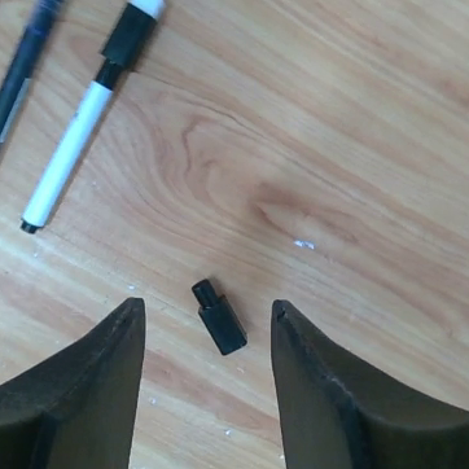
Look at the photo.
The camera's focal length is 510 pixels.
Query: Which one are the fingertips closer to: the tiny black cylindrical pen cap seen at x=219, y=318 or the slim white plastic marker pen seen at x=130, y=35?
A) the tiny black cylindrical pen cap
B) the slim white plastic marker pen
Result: A
